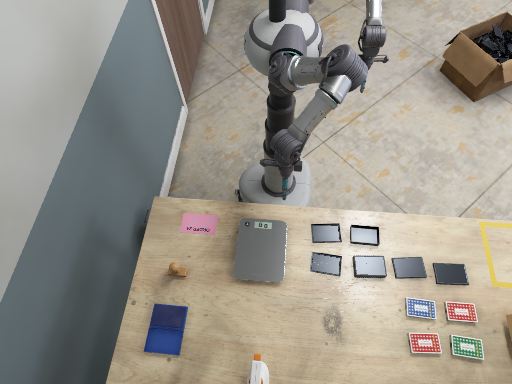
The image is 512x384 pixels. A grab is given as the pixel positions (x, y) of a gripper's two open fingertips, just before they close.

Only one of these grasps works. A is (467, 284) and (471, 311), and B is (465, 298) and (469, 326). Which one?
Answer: B

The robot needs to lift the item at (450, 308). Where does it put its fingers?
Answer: [[457, 299], [460, 325]]

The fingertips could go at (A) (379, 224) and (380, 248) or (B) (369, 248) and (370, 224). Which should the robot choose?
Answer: B

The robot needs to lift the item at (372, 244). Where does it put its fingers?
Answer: [[364, 222], [365, 247]]

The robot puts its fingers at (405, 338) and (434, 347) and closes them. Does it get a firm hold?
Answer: No

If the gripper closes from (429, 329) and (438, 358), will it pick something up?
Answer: Yes

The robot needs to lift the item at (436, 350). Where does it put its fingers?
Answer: [[422, 328], [427, 358]]

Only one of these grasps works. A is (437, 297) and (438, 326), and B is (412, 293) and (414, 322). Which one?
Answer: B

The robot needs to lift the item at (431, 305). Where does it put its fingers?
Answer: [[419, 295], [421, 322]]

